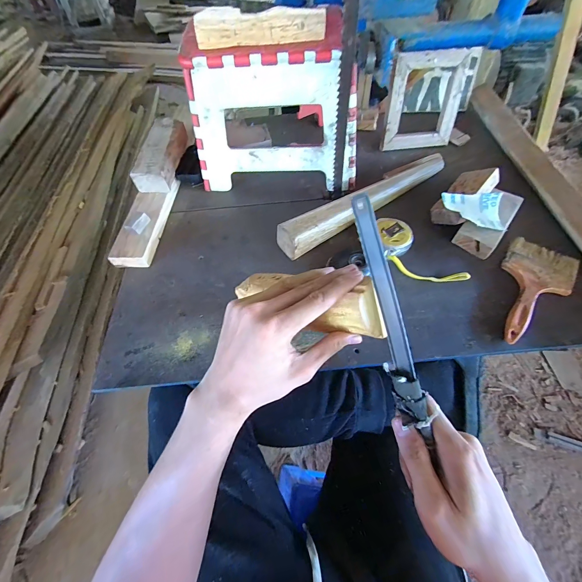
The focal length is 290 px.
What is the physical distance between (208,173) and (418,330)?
45.1cm

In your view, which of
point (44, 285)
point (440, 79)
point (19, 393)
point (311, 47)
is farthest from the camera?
point (44, 285)

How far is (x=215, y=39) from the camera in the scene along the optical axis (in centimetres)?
40.6

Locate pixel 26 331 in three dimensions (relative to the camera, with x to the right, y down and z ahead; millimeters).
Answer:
(-904, 136, 976)

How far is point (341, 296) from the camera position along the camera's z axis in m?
0.237

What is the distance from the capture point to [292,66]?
1.356 ft

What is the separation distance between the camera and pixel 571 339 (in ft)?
1.287

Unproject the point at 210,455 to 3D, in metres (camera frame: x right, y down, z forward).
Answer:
(-0.066, 0.136, 0.236)

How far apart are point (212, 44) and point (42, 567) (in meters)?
1.404

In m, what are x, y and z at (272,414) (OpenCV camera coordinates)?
(-0.029, 0.196, 0.454)

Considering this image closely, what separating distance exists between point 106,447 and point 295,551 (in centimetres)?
95.4

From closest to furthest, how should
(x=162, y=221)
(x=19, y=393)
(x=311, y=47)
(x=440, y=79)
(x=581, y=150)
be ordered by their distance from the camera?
(x=311, y=47)
(x=162, y=221)
(x=440, y=79)
(x=19, y=393)
(x=581, y=150)

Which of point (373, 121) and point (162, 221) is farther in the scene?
point (373, 121)

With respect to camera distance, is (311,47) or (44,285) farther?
(44,285)

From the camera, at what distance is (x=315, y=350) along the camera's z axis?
24.8 cm

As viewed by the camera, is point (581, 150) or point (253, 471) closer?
point (253, 471)

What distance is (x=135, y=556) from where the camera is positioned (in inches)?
9.22

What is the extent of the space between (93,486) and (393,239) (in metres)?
1.242

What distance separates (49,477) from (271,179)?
1095 millimetres

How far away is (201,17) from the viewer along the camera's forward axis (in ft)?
1.273

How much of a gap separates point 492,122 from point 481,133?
3.0cm

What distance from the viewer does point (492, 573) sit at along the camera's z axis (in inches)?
8.12

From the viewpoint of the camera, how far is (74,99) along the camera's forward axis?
58.10 inches
